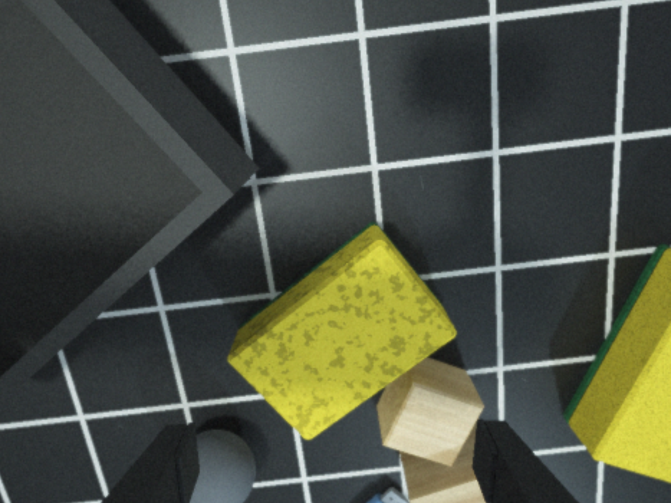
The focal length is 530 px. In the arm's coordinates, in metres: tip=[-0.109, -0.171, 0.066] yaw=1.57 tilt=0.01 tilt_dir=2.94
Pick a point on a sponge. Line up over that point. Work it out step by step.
Sponge: pixel (341, 332)
Going straight down, the gripper lands at: (333, 316)
Offset right in the picture ≈ 0.004 m
Offset up in the picture ≈ -0.008 m
Picture right, in the arm's axes = (cos(yaw), sin(yaw)) = (cos(1.57), sin(1.57)) = (0.001, 1.000)
Picture up, in the arm's axes = (-sin(yaw), cos(yaw)) = (-1.000, 0.001)
Move = offset right × picture right + offset up × picture up = 0.004 × (0.001, 1.000) + (-0.008) × (-1.000, 0.001) = (0.008, 0.004) m
Goal = tip + move = (-0.109, -0.171) + (0.008, 0.004) = (-0.101, -0.167) m
Distance to move = √(0.008² + 0.004²) = 0.009 m
Lined up to begin with (within 0.02 m)? 0.009 < 0.02, so yes
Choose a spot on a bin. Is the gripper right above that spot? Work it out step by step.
Bin: pixel (19, 171)
Going straight down, the gripper lands at: (333, 316)
Offset right in the picture ≈ -0.142 m
Offset up in the picture ≈ 0.058 m
Picture right, in the arm's axes = (cos(yaw), sin(yaw)) = (cos(1.57), sin(1.57)) = (0.001, 1.000)
Picture up, in the arm's axes = (-sin(yaw), cos(yaw)) = (-1.000, 0.001)
Move = offset right × picture right + offset up × picture up = -0.142 × (0.001, 1.000) + 0.058 × (-1.000, 0.001) = (-0.058, -0.142) m
Goal = tip + move = (-0.109, -0.171) + (-0.058, -0.142) = (-0.167, -0.313) m
Distance to move = √((-0.058)² + (-0.142)²) = 0.153 m
Lined up (within 0.02 m)? 0.153 ≥ 0.02, so no
